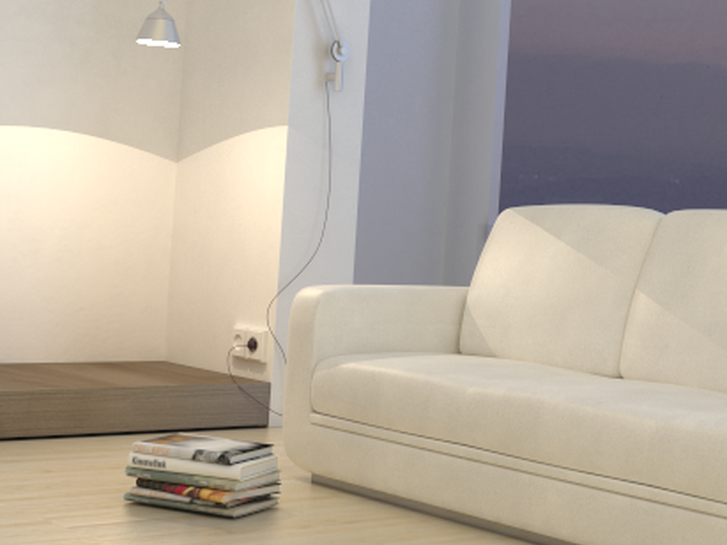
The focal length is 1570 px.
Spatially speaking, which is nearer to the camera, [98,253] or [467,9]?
[98,253]

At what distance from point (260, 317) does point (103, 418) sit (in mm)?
761

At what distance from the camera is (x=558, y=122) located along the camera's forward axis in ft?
38.6

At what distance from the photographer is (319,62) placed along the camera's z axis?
18.7ft

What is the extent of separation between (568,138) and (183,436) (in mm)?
7906

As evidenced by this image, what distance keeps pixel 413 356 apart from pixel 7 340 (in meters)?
1.89

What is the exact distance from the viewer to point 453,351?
16.1 feet

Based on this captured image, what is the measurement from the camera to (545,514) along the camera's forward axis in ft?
12.6

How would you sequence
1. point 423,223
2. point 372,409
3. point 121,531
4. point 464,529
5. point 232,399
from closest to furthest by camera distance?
point 121,531 → point 464,529 → point 372,409 → point 232,399 → point 423,223

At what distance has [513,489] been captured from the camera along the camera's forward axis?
393 cm

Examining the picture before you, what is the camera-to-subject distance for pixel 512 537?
3.98m

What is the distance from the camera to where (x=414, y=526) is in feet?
13.2

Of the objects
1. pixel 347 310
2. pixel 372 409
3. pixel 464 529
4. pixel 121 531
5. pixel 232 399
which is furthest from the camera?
pixel 232 399

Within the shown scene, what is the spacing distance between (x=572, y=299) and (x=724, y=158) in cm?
736

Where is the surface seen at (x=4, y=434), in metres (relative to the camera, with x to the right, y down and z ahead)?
(-1.13, 0.51, 5.00)

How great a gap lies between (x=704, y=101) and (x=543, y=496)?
8.21 m

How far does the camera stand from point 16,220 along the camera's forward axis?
575 cm

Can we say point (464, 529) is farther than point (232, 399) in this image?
No

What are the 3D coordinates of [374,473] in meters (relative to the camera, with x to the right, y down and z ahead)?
(0.03, 0.55, 4.34)

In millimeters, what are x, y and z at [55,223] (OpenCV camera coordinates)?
(-1146, -183, 5855)

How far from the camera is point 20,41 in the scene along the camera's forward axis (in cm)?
571

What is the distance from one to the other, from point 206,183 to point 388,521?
2265 mm

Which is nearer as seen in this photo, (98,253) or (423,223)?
(98,253)
